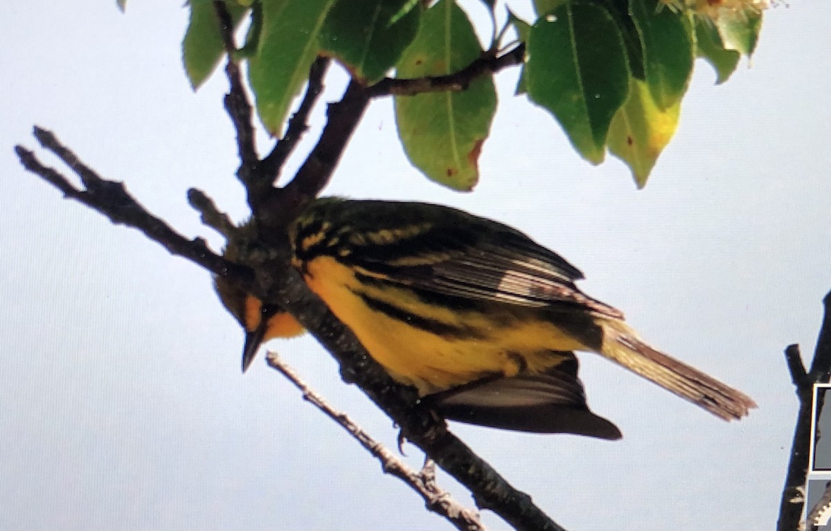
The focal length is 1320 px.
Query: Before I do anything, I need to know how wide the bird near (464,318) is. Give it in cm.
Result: 4.3 centimetres
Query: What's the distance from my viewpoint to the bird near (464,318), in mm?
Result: 284 millimetres
